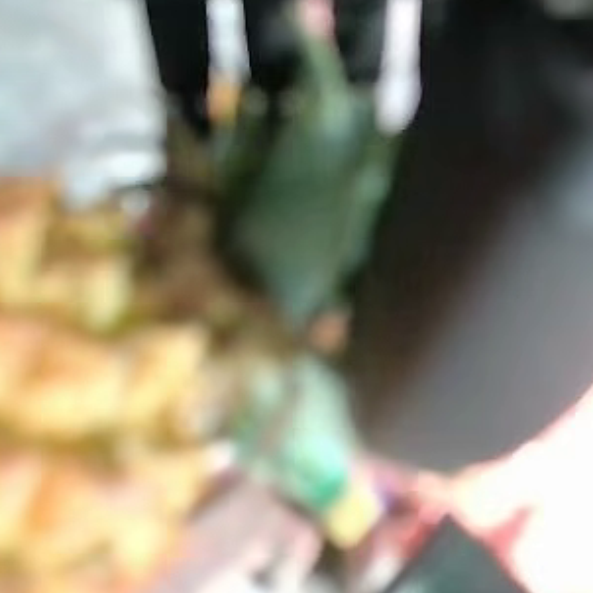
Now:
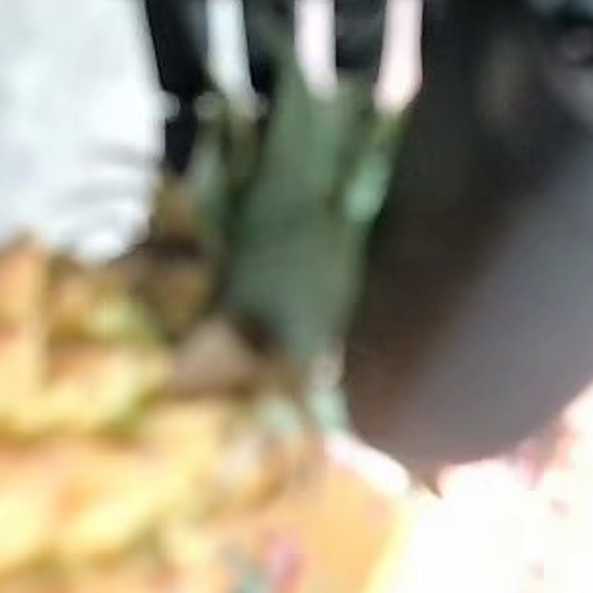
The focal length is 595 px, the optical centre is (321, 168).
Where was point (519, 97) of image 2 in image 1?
on the gripper
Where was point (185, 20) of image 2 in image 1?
on the gripper
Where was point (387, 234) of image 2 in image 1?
on the gripper
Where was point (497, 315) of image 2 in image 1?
on the gripper
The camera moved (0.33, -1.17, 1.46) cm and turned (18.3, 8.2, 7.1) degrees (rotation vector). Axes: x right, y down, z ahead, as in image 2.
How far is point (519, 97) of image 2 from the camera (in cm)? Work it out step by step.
Same point in image 1: it moves with the camera, so can't triangulate
Estimated depth: about 4.4 cm
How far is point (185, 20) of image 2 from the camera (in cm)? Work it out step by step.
Same point in image 1: it moves with the camera, so can't triangulate
Estimated depth: about 11.0 cm
